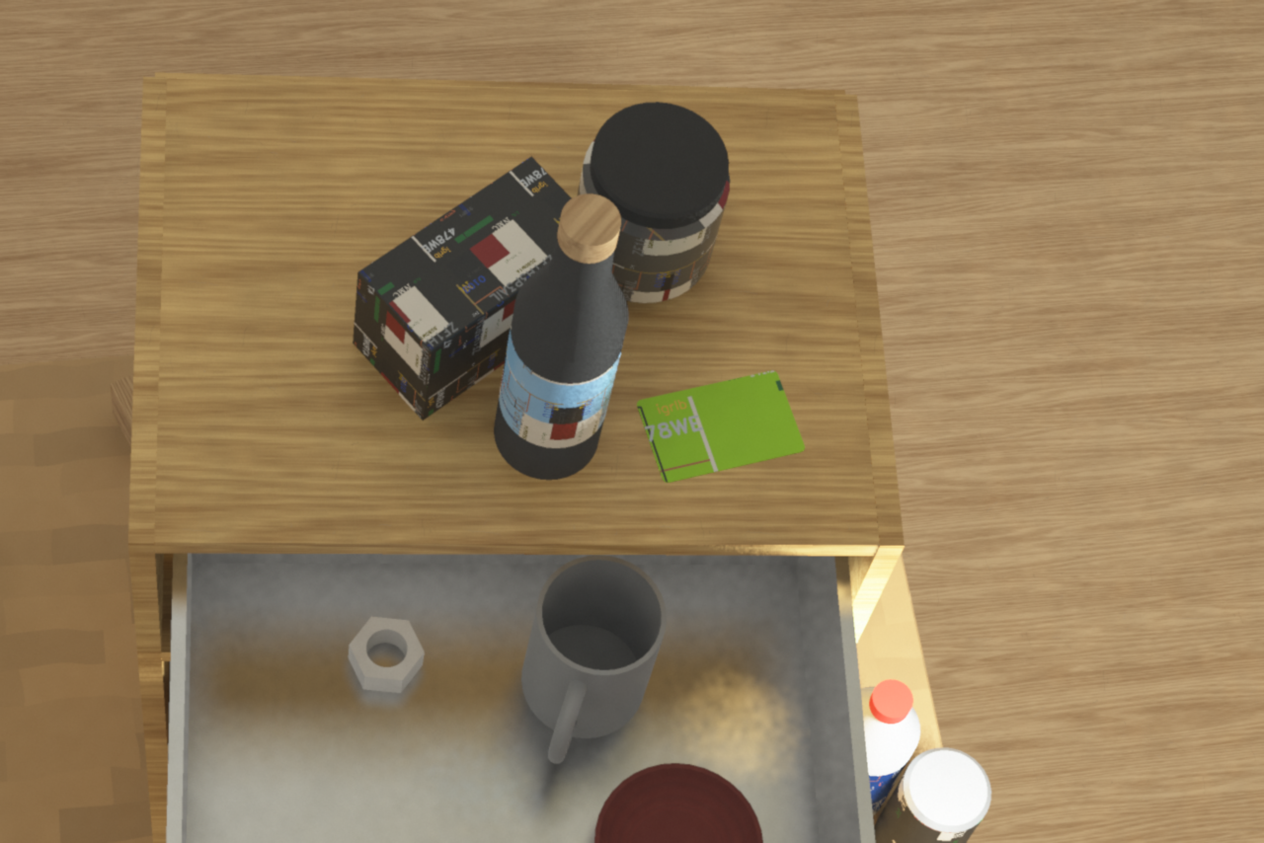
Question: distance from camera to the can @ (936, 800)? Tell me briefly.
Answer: The depth is 2.08 meters.

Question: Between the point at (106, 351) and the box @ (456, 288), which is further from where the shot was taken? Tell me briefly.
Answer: The farther one is the point at (106, 351).

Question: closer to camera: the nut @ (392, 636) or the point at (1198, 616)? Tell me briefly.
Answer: The nut @ (392, 636) is closer to the camera.

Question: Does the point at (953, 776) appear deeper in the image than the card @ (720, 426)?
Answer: Yep

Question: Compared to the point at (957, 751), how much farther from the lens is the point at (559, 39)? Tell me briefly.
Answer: 1.46 meters.

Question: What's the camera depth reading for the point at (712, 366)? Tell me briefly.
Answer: Approximately 1.64 meters.

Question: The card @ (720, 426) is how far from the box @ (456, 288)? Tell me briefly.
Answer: Roughly 0.18 meters in a straight line.

